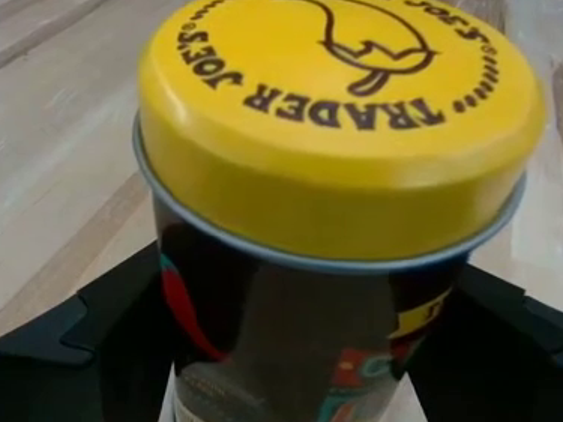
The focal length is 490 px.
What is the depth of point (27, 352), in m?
0.06
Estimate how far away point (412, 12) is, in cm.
7.0
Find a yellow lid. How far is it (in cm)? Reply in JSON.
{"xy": [343, 101], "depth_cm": 5.5}
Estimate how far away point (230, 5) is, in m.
0.07
